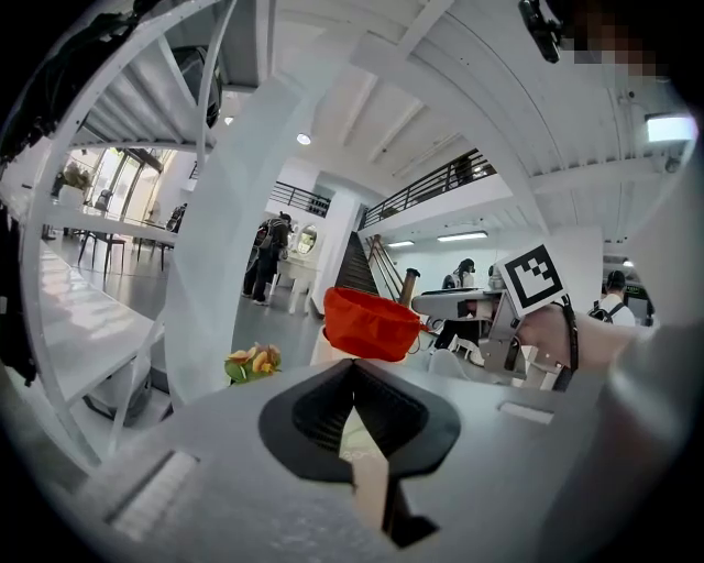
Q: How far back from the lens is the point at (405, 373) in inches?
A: 3.2 inches
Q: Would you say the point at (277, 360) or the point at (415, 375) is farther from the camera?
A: the point at (277, 360)
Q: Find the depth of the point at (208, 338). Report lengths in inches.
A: 18.8 inches
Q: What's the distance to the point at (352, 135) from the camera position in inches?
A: 177.3 inches
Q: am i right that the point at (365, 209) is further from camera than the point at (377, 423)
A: yes
